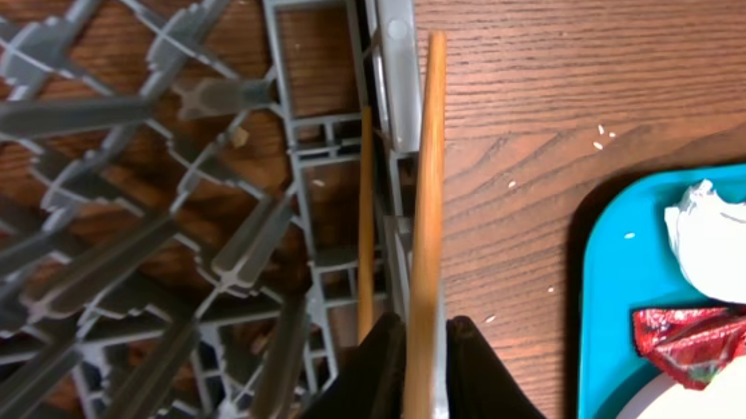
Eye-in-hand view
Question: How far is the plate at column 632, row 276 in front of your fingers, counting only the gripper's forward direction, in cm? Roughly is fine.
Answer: 13

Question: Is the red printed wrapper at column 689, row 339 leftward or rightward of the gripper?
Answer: right

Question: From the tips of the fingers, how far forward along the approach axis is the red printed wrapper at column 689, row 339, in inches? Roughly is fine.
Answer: 5

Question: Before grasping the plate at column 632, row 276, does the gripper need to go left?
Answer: no

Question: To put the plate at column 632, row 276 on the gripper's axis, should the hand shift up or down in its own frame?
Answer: down

